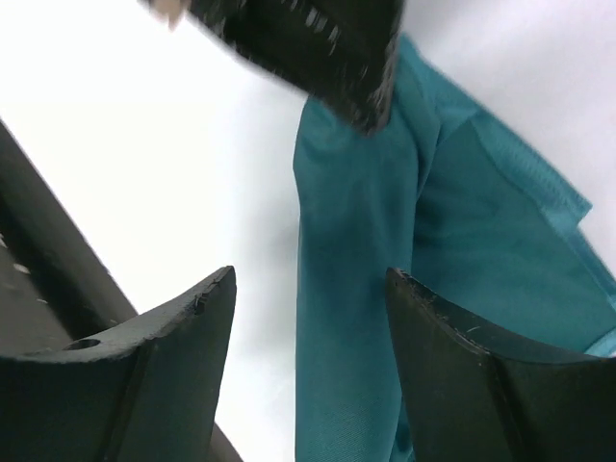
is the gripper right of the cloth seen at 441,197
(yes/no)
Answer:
No.
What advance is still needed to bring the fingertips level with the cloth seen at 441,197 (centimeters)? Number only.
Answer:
5.3
